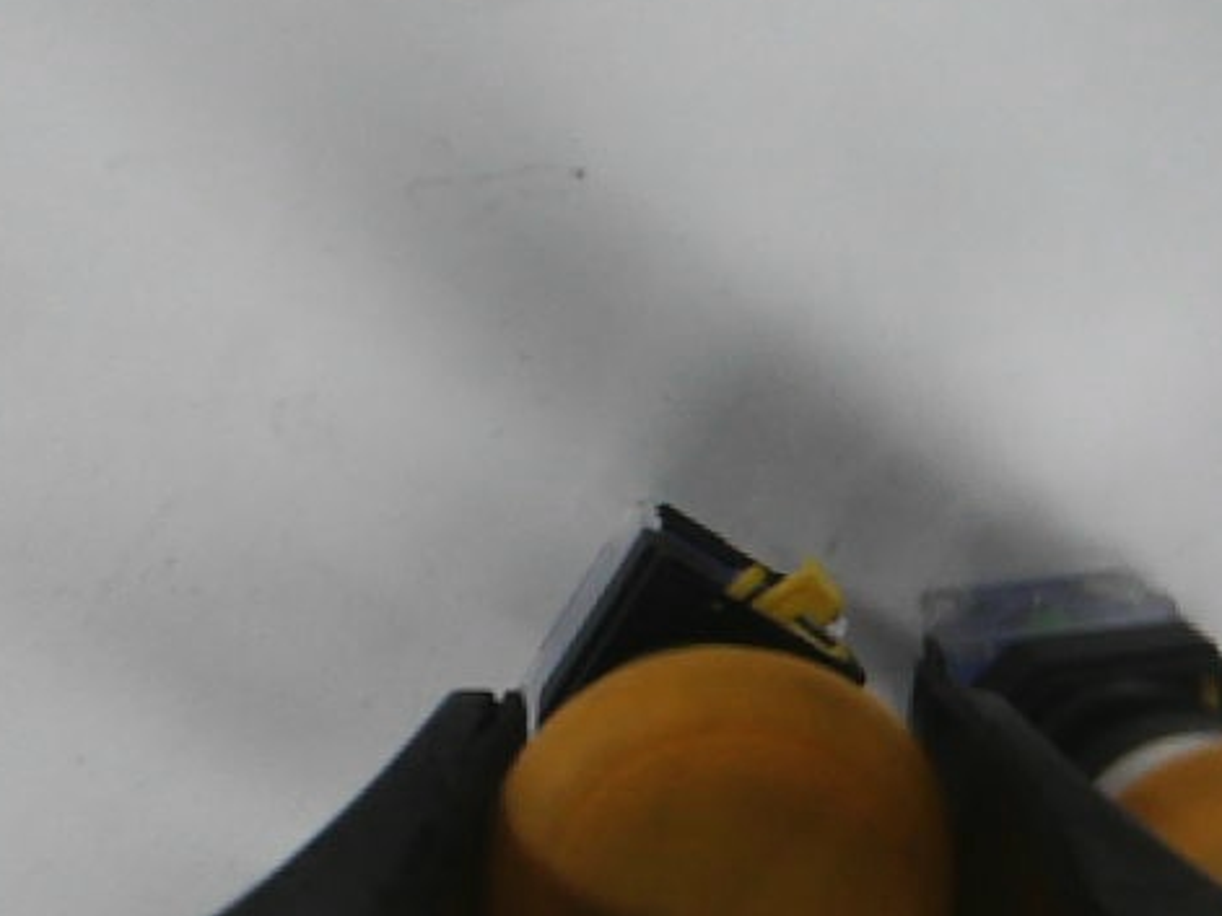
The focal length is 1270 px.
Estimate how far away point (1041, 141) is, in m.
0.184
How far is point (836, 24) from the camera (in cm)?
17.9
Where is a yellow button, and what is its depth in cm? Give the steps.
Position in the image: (719, 893)
Opposite edges: (490, 862), (948, 904)
Apparent span = sqrt((948 - 490)^2 + (904 - 862)^2) = 460 px
True span: about 3.8 cm
Depth = focal length * true span / apparent span = 1270 * 3.8 / 460 = 10.5 cm
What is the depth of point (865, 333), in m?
0.189
